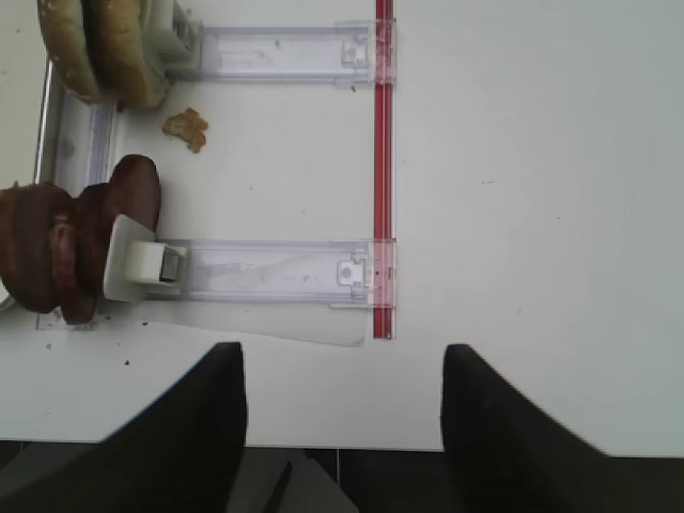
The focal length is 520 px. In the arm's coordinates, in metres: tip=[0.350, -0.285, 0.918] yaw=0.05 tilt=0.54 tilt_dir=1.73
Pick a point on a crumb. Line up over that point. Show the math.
Crumb: pixel (186, 125)
Spot straight below the gripper: (362, 350)
Offset right in the picture ~ -0.102 m
Offset up in the picture ~ 0.128 m
Picture right, in the arm's axes = (cos(yaw), sin(yaw)) = (cos(0.05), sin(0.05)) = (0.999, 0.050)
Picture up, in the arm's axes = (-sin(yaw), cos(yaw)) = (-0.050, 0.999)
Move = offset right * picture right + offset up * picture up = -0.102 * (0.999, 0.050) + 0.128 * (-0.050, 0.999) = (-0.108, 0.123) m
Target = tip + move = (0.350, -0.285) + (-0.108, 0.123) = (0.242, -0.162) m
Distance to move = sqrt((-0.108)**2 + 0.123**2) = 0.164 m
Lined up before moving (within 0.02 m)? 0.164 >= 0.02, so no
